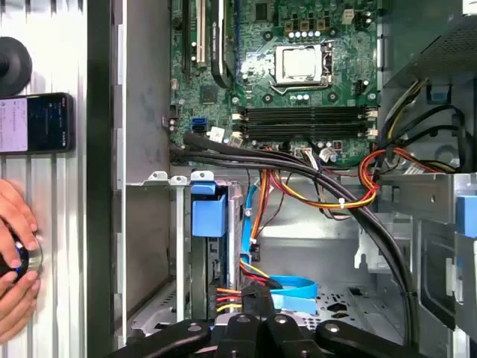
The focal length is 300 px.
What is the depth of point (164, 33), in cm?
35.0
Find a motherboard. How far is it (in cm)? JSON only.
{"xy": [276, 74], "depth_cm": 34.2}
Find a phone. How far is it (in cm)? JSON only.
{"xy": [37, 123], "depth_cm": 39.3}
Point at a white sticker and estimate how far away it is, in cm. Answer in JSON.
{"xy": [218, 133], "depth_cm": 28.6}
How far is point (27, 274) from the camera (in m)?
0.390
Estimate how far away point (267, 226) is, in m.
0.365
